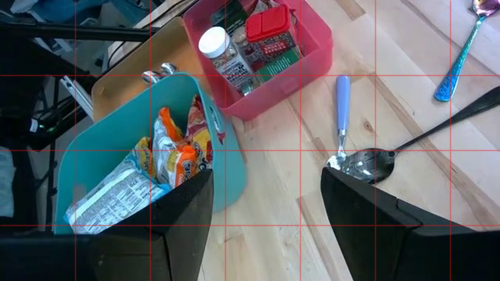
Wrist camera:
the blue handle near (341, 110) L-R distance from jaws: 4.6 inches right
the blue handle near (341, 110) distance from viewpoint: 13.8 inches
